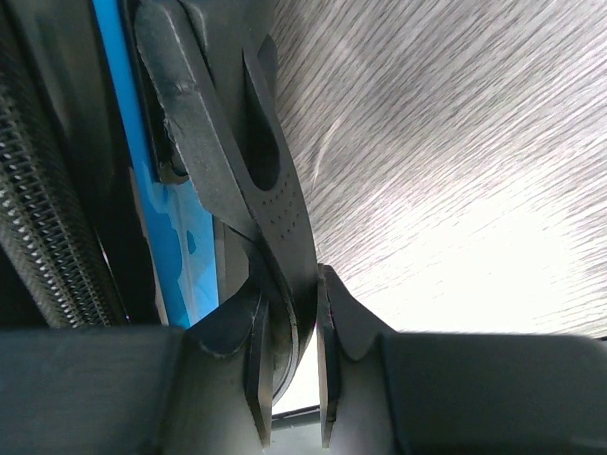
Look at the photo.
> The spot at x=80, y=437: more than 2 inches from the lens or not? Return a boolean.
False
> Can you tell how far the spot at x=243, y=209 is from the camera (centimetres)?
8.9 centimetres
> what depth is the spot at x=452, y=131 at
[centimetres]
14.8 centimetres
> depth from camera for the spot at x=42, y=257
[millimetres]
80 millimetres
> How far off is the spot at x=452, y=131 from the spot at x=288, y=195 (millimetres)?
83 millimetres
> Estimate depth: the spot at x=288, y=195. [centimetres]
9.9 centimetres
